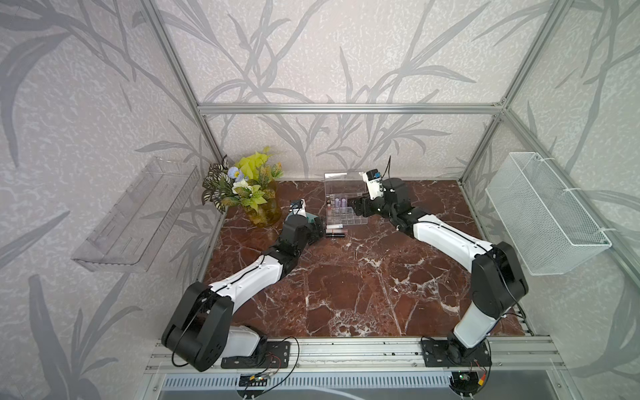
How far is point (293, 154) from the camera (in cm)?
116.0
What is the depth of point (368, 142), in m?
1.11
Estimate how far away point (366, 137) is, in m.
1.09
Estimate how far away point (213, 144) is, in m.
1.07
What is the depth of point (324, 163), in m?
1.20
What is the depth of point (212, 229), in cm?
111.1
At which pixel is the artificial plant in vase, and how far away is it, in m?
(249, 183), 0.905 m
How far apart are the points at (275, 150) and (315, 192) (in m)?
0.27
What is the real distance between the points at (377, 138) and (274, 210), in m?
0.56
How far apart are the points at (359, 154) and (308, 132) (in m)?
0.26
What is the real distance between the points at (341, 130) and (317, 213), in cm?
38.1
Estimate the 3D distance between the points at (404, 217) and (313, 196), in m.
0.59
